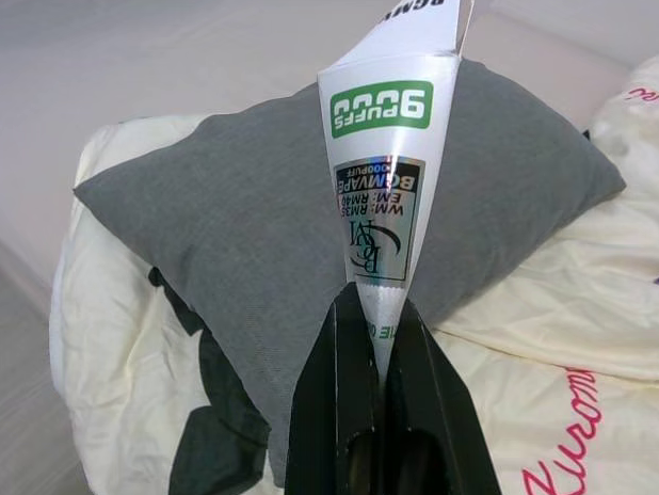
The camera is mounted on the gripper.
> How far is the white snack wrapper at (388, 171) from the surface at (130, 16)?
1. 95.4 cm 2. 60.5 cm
1. 95.4 cm
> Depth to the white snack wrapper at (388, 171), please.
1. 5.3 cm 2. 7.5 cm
2. 7.5 cm
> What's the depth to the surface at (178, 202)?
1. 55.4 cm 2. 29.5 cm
2. 29.5 cm
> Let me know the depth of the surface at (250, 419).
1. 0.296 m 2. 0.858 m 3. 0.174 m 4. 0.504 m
1. 0.296 m
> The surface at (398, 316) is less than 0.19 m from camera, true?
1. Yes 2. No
1. Yes
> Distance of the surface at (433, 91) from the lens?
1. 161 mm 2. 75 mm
2. 75 mm
